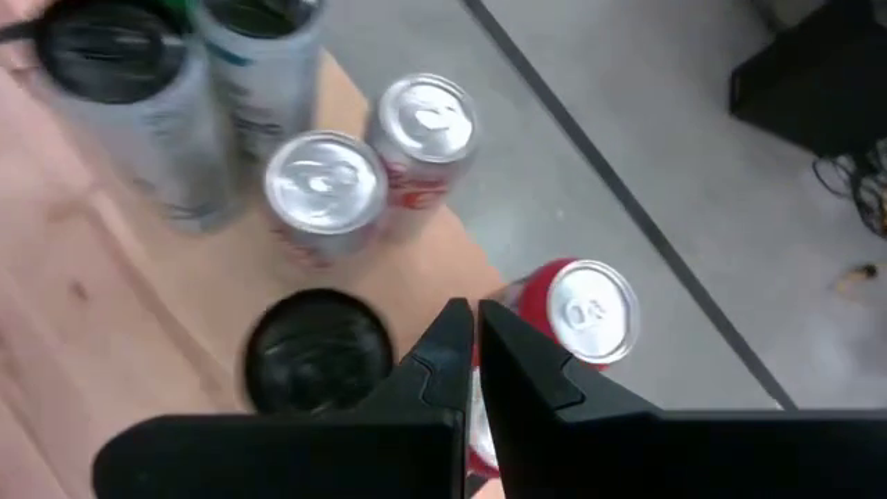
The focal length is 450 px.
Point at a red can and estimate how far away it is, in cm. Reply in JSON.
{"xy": [582, 312], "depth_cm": 23.2}
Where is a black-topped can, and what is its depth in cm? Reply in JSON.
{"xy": [318, 352], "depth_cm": 15.9}
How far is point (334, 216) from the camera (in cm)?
21.2
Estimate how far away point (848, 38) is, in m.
1.548
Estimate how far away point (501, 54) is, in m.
1.714
